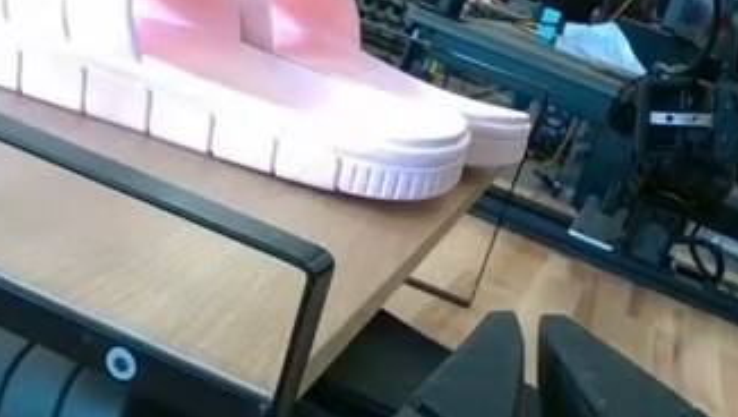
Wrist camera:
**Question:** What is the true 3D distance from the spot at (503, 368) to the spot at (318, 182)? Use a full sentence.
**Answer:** The real-world distance between the spot at (503, 368) and the spot at (318, 182) is approximately 21.8 centimetres.

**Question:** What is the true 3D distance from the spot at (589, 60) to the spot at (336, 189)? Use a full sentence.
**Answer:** The real-world distance between the spot at (589, 60) and the spot at (336, 189) is approximately 104.9 centimetres.

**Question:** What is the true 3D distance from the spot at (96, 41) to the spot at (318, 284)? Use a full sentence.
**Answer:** The real-world distance between the spot at (96, 41) and the spot at (318, 284) is approximately 19.0 centimetres.

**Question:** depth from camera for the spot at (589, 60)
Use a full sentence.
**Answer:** The spot at (589, 60) sits 123.6 centimetres from the camera.

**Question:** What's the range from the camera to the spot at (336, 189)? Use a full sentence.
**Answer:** Looking through the camera, the spot at (336, 189) is about 29.7 centimetres away.

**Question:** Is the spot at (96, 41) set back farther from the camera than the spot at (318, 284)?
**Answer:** yes

